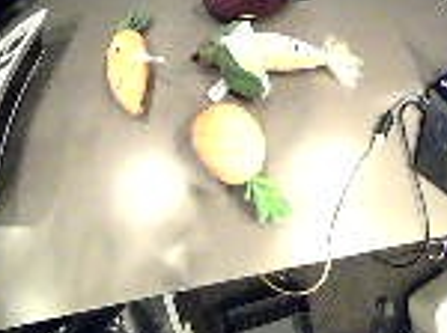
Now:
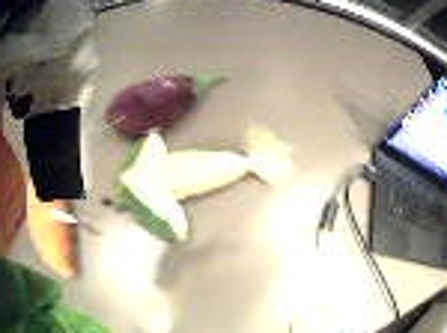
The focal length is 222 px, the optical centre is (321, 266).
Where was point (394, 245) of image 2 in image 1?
[435, 172]
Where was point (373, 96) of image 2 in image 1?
[433, 46]
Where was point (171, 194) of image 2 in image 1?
[258, 61]
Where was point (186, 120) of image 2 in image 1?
[272, 18]
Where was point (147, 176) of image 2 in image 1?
[241, 42]
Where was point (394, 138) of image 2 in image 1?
out of view
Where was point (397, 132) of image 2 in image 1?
out of view
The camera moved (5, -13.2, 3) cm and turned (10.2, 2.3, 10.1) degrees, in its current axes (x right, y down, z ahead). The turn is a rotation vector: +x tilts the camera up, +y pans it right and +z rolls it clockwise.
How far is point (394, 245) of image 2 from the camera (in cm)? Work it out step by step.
In image 1: (435, 172)
Lens distortion: too large to triangulate
Estimated depth ~ 47.3 cm
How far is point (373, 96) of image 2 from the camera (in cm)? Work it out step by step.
In image 1: (433, 46)
Lens distortion: too large to triangulate
Estimated depth ~ 50.5 cm
